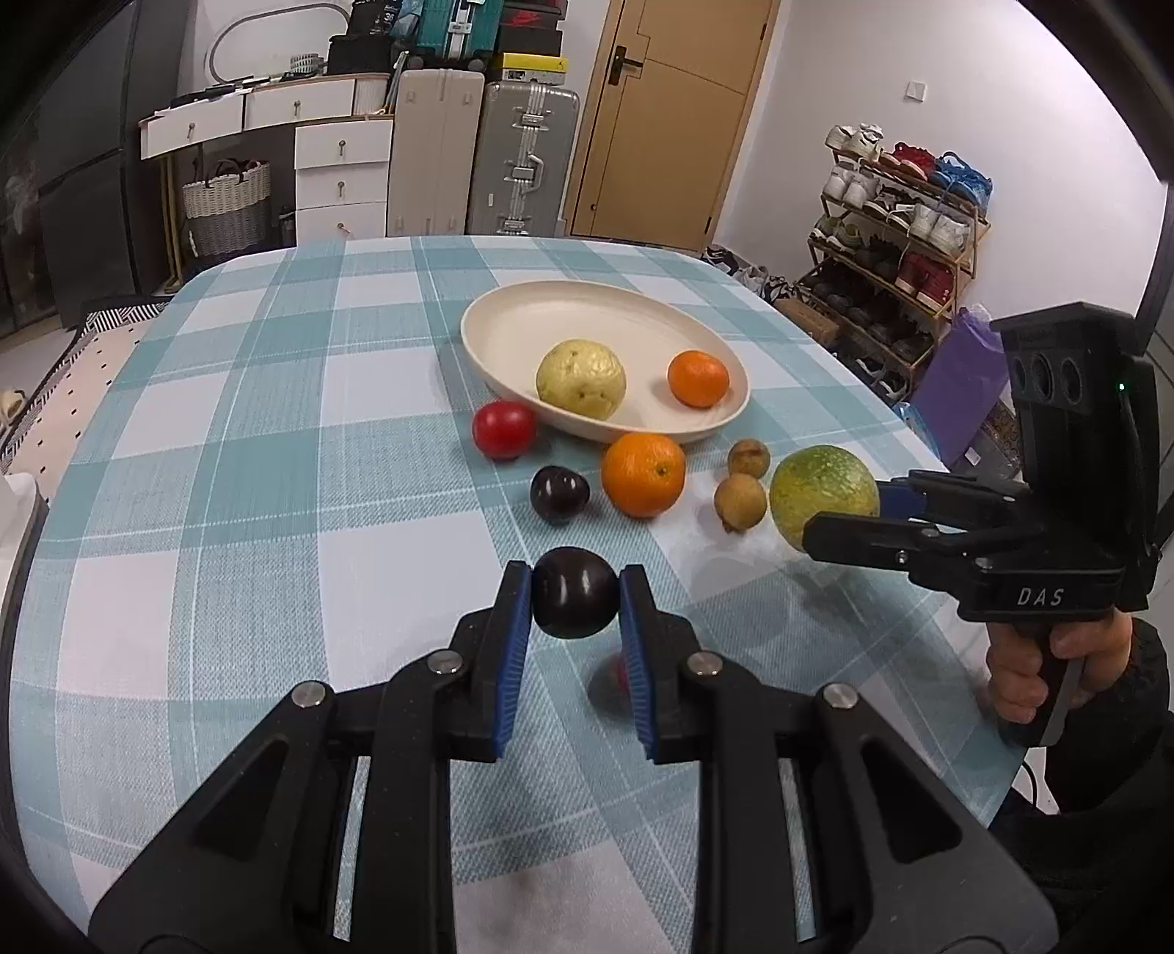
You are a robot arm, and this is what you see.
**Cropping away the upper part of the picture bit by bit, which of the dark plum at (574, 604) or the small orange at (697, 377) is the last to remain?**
the dark plum

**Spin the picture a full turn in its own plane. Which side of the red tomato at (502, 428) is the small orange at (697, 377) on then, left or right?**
right

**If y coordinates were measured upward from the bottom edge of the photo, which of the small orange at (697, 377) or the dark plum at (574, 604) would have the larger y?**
the small orange

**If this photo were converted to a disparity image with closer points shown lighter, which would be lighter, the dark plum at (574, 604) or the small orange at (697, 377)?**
the dark plum

